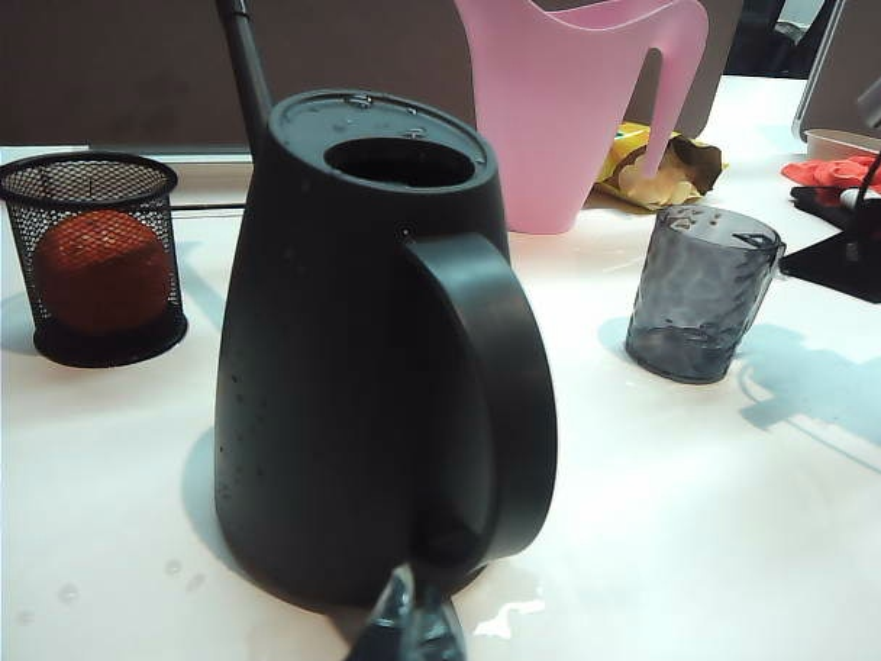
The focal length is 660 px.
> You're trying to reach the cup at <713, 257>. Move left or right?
Right.
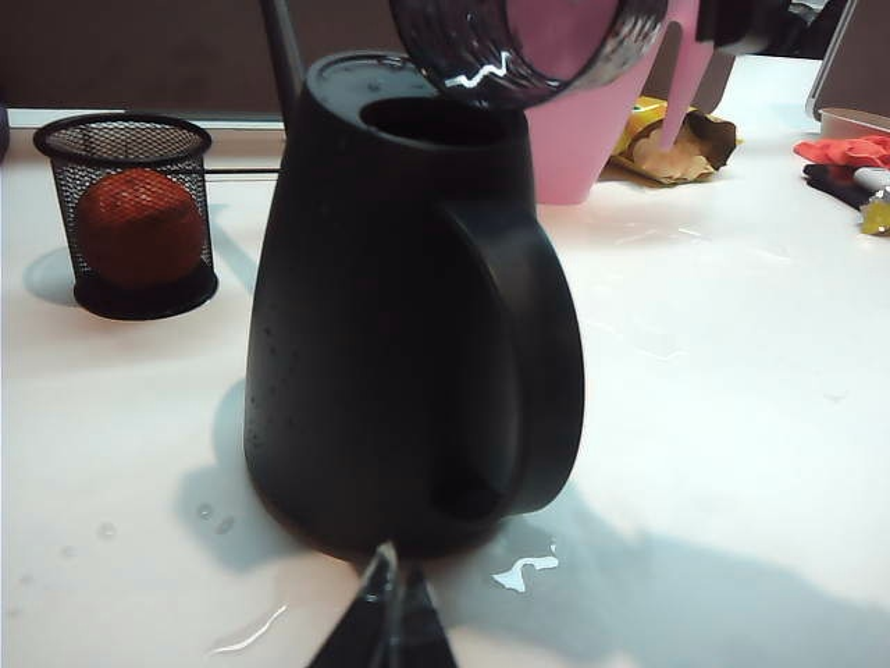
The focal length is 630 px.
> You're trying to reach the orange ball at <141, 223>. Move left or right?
Left.
